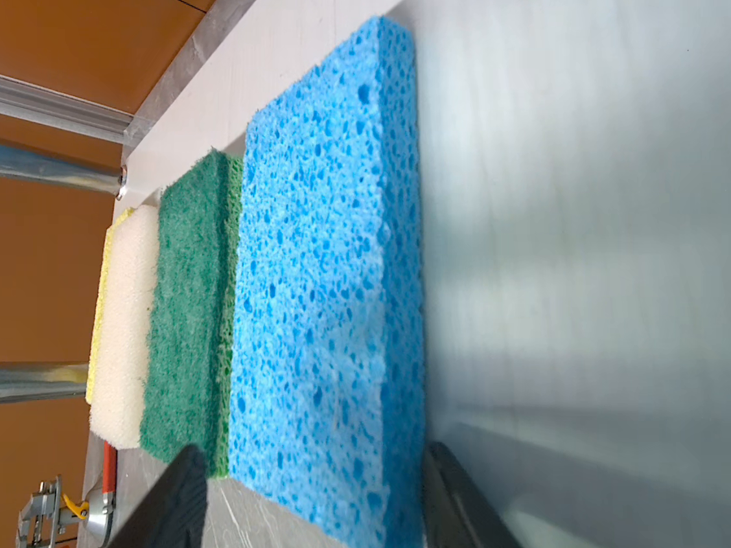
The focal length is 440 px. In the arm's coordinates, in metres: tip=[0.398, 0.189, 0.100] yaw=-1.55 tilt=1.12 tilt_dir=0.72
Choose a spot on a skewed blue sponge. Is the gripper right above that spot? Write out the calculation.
Skewed blue sponge: at (324, 430)
Where the gripper would land: (353, 463)
Error right in the picture ~ -0.011 m
Error up in the picture ~ 0.005 m
Picture right, in the arm's axes = (cos(yaw), sin(yaw)) = (cos(-1.55), sin(-1.55)) = (0.021, -1.000)
Picture up, in the arm's axes = (-sin(yaw), cos(yaw)) = (1.000, 0.021)
Move = error right * picture right + error up * picture up = -0.011 * (0.021, -1.000) + 0.005 * (1.000, 0.021) = (0.005, 0.011) m
Goal = tip + move = (0.398, 0.189) + (0.005, 0.011) = (0.403, 0.200) m
Distance to move = sqrt(0.005**2 + 0.011**2) = 0.012 m
Lined up (within 0.02 m)? 0.012 < 0.02, so yes
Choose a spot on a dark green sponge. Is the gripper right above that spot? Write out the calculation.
Dark green sponge: at (199, 211)
Where the gripper would land: (353, 463)
Error right in the picture ~ -0.093 m
Error up in the picture ~ 0.080 m
Picture right, in the arm's axes = (cos(yaw), sin(yaw)) = (cos(-1.55), sin(-1.55)) = (0.021, -1.000)
Picture up, in the arm's axes = (-sin(yaw), cos(yaw)) = (1.000, 0.021)
Move = error right * picture right + error up * picture up = -0.093 * (0.021, -1.000) + 0.080 * (1.000, 0.021) = (0.078, 0.095) m
Goal = tip + move = (0.398, 0.189) + (0.078, 0.095) = (0.476, 0.284) m
Distance to move = sqrt(0.078**2 + 0.095**2) = 0.123 m
Lined up (within 0.02 m)? 0.123 >= 0.02, so no
